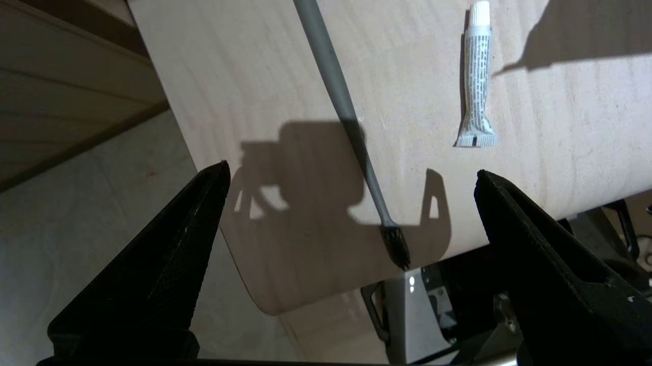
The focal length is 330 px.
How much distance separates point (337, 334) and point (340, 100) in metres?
0.961

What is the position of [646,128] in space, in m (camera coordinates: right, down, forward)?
(0.174, -0.032, 0.177)

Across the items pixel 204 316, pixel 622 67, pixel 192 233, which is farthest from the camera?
pixel 204 316

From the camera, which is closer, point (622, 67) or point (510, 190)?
point (510, 190)

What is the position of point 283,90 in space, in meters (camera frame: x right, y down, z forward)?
(-0.022, -0.054, 0.182)

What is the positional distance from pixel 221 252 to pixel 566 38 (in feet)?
3.084

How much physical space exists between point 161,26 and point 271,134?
84 mm

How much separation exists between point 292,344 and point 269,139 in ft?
3.198

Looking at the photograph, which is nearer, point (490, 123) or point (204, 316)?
point (490, 123)

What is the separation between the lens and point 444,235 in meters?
0.193

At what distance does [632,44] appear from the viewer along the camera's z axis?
171 millimetres

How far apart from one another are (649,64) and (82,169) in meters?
1.306

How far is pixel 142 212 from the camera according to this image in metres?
1.088

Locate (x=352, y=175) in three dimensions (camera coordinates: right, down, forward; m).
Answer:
(0.016, -0.007, 0.187)

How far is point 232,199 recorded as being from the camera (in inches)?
7.60

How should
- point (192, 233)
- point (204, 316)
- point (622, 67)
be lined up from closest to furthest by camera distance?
1. point (192, 233)
2. point (622, 67)
3. point (204, 316)

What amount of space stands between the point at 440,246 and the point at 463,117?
0.075m

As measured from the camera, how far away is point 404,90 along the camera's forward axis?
0.179 metres

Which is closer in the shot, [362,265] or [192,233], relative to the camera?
[192,233]

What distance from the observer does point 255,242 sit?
195 millimetres

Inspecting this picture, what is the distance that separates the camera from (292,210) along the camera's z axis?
19.2 cm

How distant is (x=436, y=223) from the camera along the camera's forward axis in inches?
7.50

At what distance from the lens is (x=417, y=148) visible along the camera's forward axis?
183 mm
